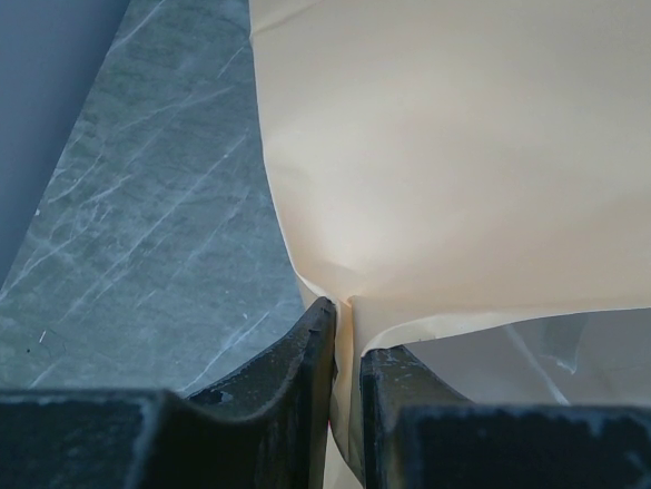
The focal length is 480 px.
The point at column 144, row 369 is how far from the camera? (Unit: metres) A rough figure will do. The point at column 144, row 369 sits about 0.36 m away.
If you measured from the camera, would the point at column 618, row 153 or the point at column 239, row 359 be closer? The point at column 618, row 153 is in front.
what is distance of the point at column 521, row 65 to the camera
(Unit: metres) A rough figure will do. It's about 0.23 m away.
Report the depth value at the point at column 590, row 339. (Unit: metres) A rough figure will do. That's 0.30 m.
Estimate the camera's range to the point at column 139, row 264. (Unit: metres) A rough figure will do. 0.37 m.
